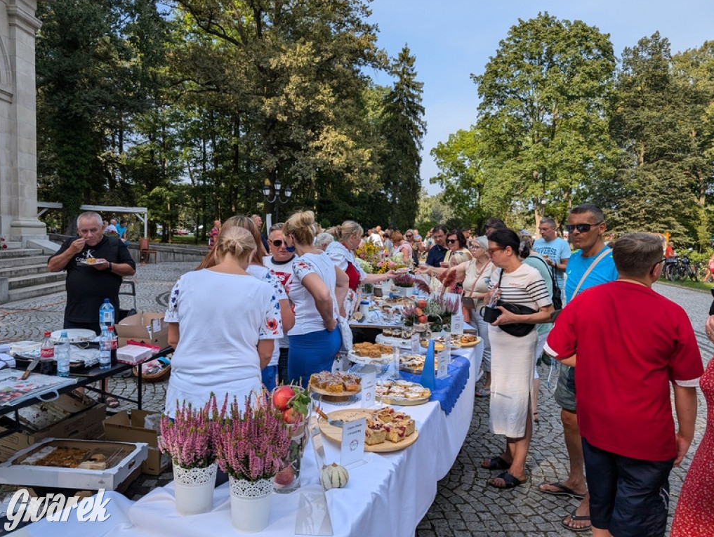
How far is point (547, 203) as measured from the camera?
27709mm

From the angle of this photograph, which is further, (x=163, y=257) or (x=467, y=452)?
(x=163, y=257)

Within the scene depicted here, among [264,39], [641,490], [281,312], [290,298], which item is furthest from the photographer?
[264,39]

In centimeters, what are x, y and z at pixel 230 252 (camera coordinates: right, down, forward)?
(-59, -8, 220)

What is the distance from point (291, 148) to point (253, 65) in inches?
159

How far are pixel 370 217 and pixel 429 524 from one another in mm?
30235

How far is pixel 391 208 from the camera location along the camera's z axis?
108ft

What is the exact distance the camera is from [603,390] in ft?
7.16

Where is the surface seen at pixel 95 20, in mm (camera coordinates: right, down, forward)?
(-10704, -10130, 19125)

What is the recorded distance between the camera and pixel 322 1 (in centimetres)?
2265

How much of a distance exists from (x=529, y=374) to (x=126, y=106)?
22.4 m

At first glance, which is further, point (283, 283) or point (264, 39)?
point (264, 39)

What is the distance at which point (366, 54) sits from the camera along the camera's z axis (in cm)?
2487

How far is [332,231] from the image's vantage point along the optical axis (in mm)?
6831

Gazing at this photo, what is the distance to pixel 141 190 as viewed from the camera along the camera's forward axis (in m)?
30.2

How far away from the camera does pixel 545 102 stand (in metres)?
25.8

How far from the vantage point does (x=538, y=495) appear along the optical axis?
11.3 ft

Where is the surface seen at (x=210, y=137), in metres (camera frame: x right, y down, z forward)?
(-9.48, -8.48, 30.24)

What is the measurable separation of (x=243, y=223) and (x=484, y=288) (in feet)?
10.9

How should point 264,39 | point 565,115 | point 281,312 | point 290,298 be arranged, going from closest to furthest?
1. point 281,312
2. point 290,298
3. point 264,39
4. point 565,115

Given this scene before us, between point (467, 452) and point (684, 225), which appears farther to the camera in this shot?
point (684, 225)

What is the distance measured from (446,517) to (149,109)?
75.3ft

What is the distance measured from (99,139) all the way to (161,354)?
26387 mm
